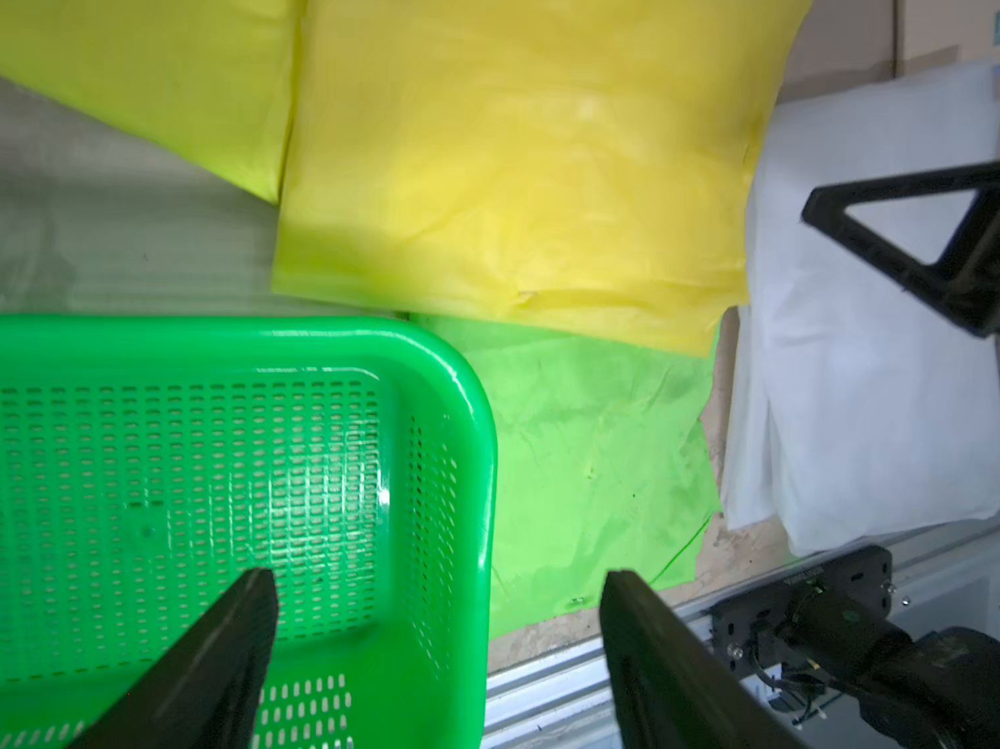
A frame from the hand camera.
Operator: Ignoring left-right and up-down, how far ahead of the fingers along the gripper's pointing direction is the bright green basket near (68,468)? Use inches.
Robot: 5.3 inches
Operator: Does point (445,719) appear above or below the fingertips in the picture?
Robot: below
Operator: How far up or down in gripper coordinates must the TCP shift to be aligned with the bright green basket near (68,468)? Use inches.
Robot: down by 3.4 inches
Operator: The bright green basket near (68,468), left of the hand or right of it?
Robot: left
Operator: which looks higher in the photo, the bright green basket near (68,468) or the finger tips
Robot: the bright green basket near (68,468)
